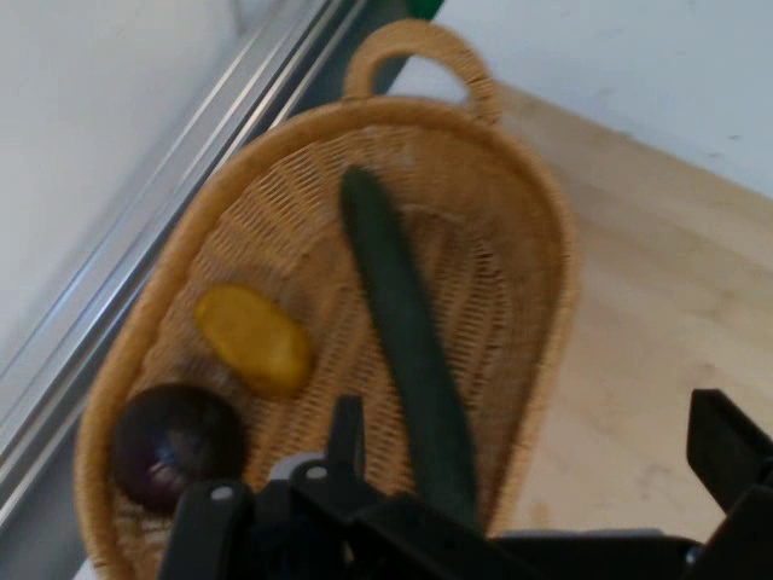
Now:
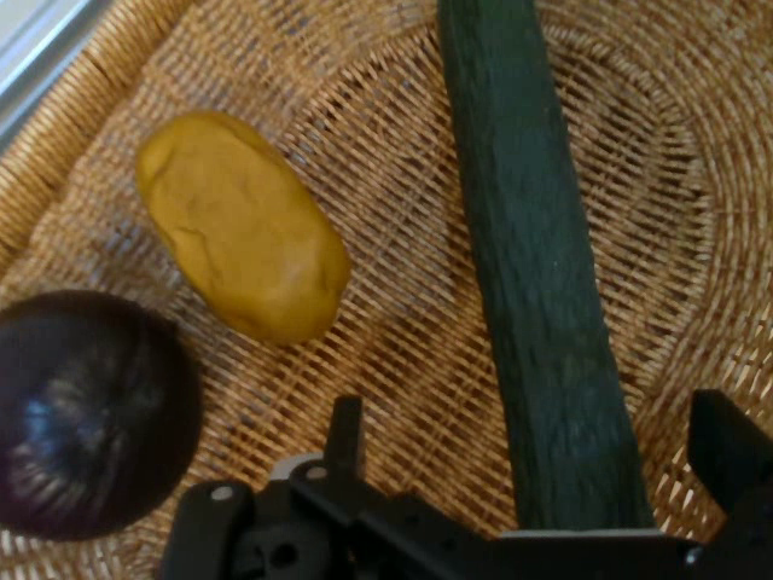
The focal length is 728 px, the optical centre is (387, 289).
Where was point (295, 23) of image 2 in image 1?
[267, 230]
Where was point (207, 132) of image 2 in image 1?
[227, 289]
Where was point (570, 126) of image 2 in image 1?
[426, 252]
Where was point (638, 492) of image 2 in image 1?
[459, 409]
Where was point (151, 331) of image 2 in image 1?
[211, 397]
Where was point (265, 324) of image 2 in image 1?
[270, 380]
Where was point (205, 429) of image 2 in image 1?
[249, 460]
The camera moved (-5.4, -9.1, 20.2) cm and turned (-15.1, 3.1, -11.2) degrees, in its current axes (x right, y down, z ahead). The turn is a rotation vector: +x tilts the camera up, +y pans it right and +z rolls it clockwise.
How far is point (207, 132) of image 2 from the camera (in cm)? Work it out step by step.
In image 1: (227, 289)
Lens distortion: small
With the camera's turn undone = (227, 289) rotated by (15.1, -3.1, 11.2) degrees = (200, 55)
Disparity in y = 55 - 132 = -77 px
Pixels from centre = 55 - 289 = -234 px
Depth = (focal length × move down - pixels from centre × move ahead) / disparity = (728 × (-9.1) - (-234) × 20.2) / (-77) = (-6624.8 - (-4726.8)) / (-77) = -1898 / (-77) = 24.6 cm
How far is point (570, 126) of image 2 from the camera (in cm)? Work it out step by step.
In image 1: (426, 252)
Lens distortion: small
With the camera's turn undone = (426, 252) rotated by (15.1, -3.1, 11.2) degrees = (414, 59)
Disparity in x = 414 - 570 = -156 px
Pixels from centre = 414 - 387 = 27 px
Depth = (focal length × move right - pixels from centre × move ahead) / disparity = (728 × (-5.4) - 27 × 20.2) / (-156) = (-3931.2 - 545.4) / (-156) = -4476.6 / (-156) = 28.7 cm
